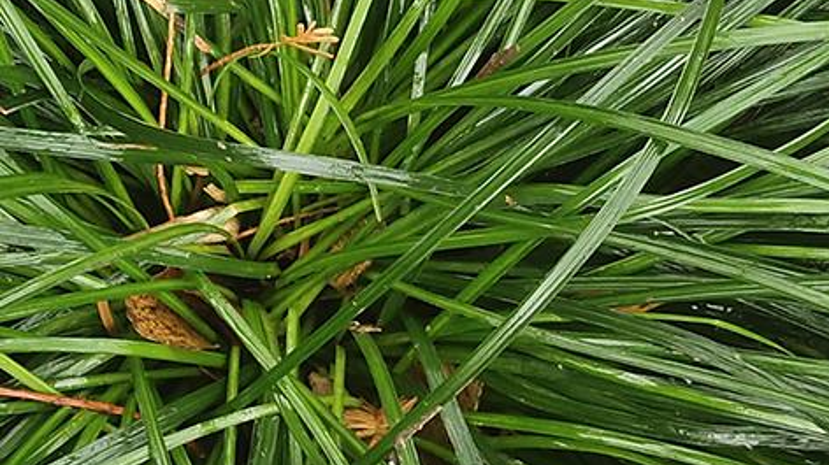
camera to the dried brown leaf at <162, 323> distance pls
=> About 511 mm.
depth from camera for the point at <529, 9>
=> It's about 514 mm away.
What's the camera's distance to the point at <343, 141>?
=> Around 523 mm.
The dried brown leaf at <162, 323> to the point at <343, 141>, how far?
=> About 59 mm, straight-line.
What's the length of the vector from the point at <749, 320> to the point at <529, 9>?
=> It comes to 94 mm.
